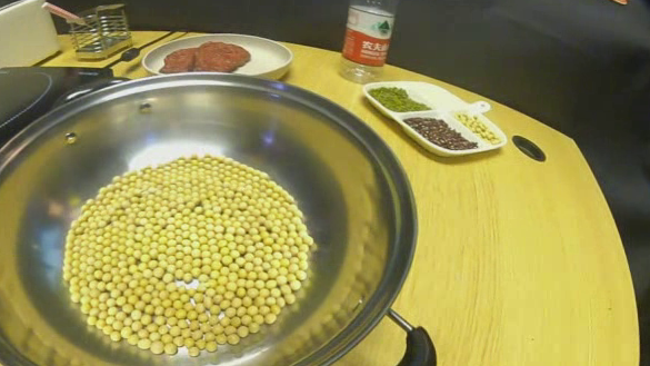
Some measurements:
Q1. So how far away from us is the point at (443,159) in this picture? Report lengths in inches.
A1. 14.7

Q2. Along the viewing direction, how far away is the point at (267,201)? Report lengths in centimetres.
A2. 23.4

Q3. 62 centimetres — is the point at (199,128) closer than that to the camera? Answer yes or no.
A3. Yes.

